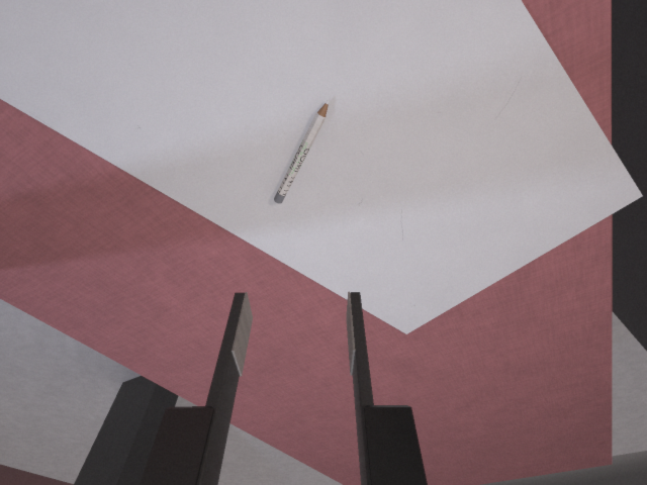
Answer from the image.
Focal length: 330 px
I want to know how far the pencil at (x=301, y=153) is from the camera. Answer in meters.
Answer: 0.292 m
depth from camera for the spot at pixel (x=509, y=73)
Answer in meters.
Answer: 0.260 m
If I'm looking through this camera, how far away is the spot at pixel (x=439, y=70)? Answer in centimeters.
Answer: 25.8 cm
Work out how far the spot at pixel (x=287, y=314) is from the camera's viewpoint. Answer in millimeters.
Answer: 457 mm
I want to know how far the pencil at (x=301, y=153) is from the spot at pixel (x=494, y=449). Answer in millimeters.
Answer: 893 mm
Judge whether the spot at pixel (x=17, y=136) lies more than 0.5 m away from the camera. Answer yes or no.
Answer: no
